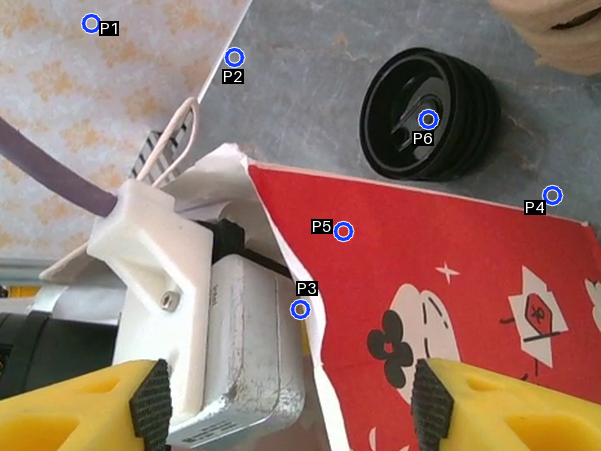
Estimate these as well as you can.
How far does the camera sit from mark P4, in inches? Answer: 12.8
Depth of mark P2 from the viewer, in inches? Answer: 23.8
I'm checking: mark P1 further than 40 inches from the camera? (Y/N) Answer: N
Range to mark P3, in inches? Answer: 5.8
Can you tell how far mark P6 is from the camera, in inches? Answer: 13.1
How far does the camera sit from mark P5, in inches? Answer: 6.0
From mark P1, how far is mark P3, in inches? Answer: 23.1
